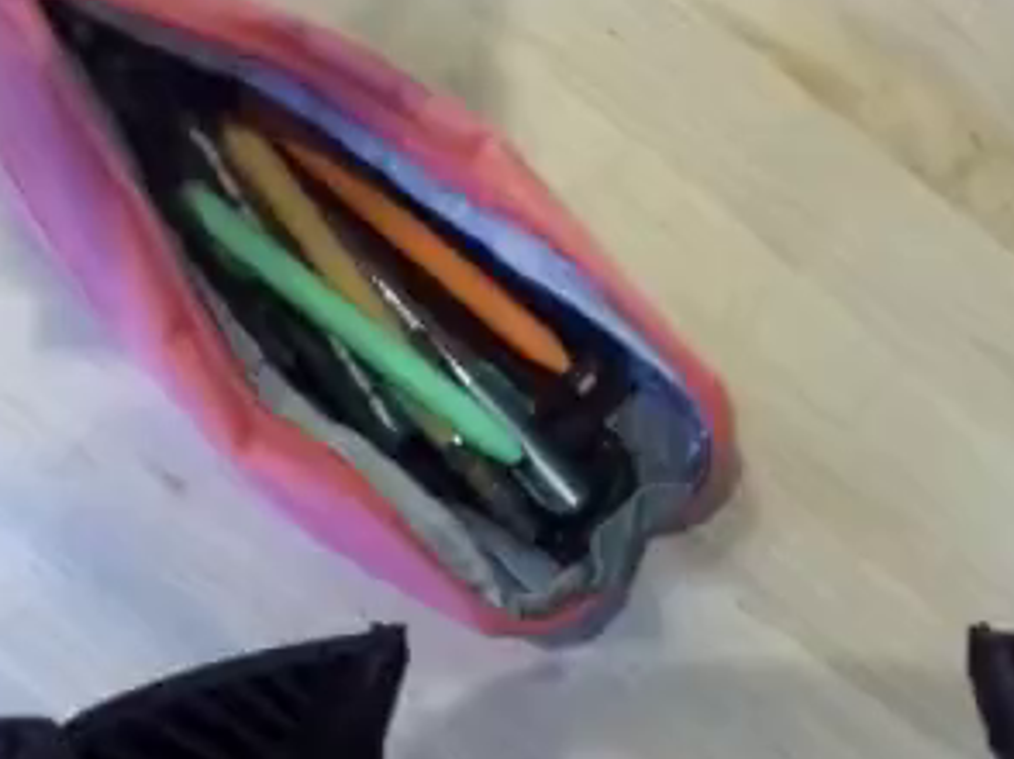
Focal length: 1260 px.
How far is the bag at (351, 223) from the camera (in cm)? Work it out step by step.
True span: about 9.6 cm
Endpoints: (169, 389), (471, 115)
Span in the image = sqrt((471 - 169)^2 + (389 - 115)^2) = 408 px
Distance from the camera = focal length * true span / span in the image = 1260 * 9.6 / 408 = 29.6 cm
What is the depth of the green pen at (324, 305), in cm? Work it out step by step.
True span: about 11.1 cm
Endpoints: (184, 193), (518, 460)
Span in the image = sqrt((518 - 184)^2 + (460 - 193)^2) = 428 px
Distance from the camera = focal length * true span / span in the image = 1260 * 11.1 / 428 = 32.7 cm
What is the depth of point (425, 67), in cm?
38.3
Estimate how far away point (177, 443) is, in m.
0.37
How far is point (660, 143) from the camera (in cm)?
38.7
